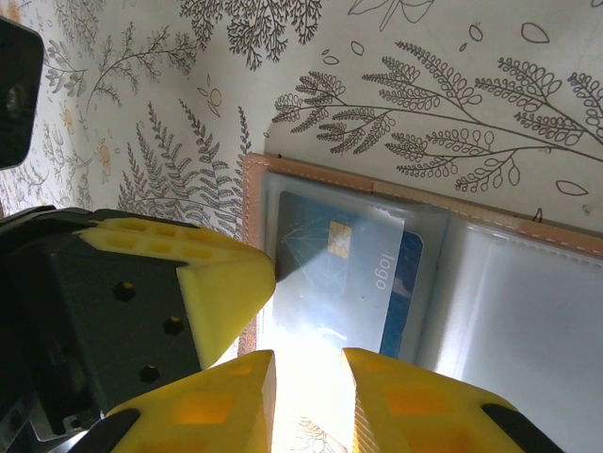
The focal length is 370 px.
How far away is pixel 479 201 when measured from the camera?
101 millimetres

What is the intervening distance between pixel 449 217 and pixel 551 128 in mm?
33

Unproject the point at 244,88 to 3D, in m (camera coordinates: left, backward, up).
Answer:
(0.024, -0.148, 0.055)

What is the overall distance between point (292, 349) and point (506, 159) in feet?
0.36

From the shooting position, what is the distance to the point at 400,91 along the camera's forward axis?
10.7 cm

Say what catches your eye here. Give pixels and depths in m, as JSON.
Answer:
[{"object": "teal-blue credit card", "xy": [344, 274], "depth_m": 0.124}]

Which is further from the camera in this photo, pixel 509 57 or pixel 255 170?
pixel 255 170

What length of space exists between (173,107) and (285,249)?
9.8 centimetres

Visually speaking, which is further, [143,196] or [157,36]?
[143,196]

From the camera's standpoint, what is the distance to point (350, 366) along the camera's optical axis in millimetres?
79

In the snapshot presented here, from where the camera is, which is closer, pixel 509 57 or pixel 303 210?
pixel 509 57

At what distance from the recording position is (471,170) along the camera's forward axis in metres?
0.10

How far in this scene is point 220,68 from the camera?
6.05 inches

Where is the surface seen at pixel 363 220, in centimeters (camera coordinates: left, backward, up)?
(-1.8, -11.5, 0.2)

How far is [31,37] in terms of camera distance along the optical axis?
11.6 centimetres

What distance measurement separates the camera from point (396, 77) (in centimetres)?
10.7

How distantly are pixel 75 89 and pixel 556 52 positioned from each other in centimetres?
27.7

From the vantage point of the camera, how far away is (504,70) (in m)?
0.09
